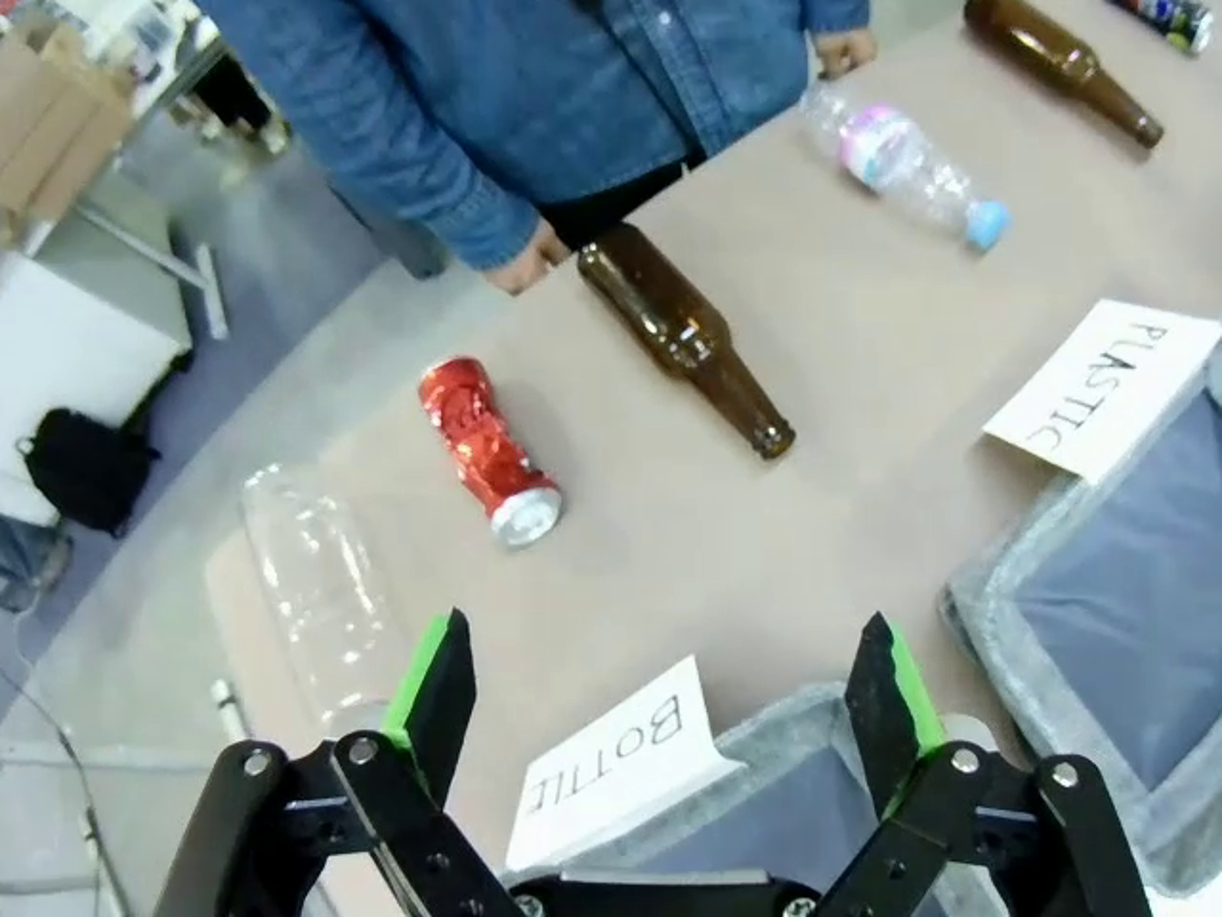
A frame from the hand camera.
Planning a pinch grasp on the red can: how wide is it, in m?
0.042
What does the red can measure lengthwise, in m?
0.139
